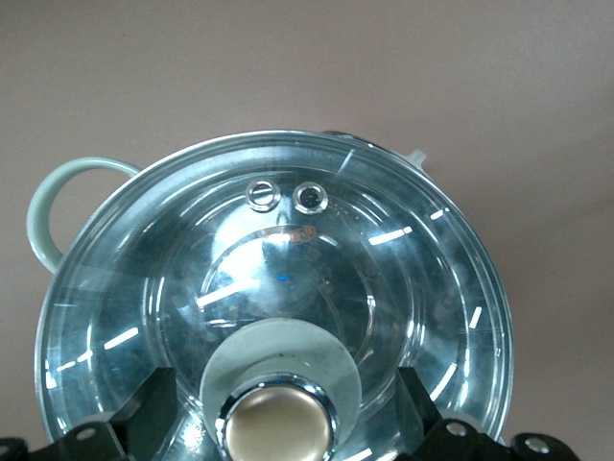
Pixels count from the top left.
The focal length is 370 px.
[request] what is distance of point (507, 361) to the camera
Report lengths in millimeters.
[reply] About 178 mm from the camera.
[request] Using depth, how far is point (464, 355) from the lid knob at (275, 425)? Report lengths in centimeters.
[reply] Around 10 cm.
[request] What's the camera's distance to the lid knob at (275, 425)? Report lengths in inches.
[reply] Its depth is about 5 in.
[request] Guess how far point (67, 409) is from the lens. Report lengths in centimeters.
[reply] It's roughly 19 cm from the lens.
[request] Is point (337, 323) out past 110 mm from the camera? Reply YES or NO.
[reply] YES.
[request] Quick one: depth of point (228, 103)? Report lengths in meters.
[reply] I'd say 0.31 m.
